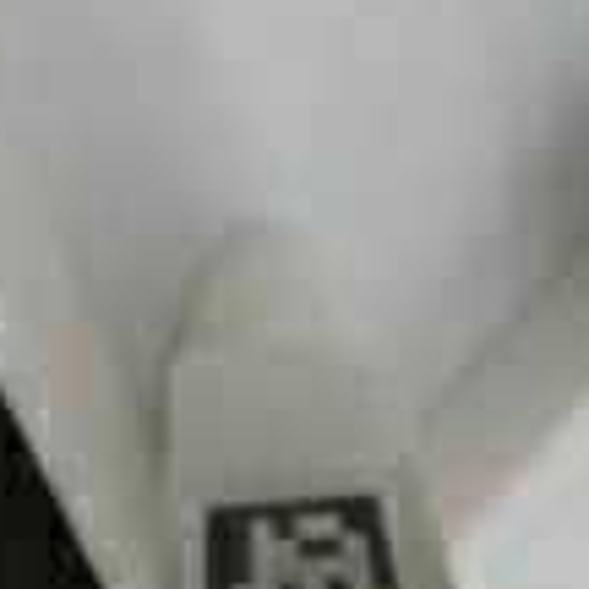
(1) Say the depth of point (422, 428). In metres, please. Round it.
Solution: 0.16 metres, roughly.
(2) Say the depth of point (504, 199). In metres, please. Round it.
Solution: 0.15 metres, roughly.
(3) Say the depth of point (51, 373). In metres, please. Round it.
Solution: 0.12 metres, roughly.
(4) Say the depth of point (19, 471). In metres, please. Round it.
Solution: 0.15 metres, roughly.
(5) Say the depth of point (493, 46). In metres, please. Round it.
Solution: 0.15 metres, roughly.
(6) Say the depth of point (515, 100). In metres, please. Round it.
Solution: 0.15 metres, roughly.
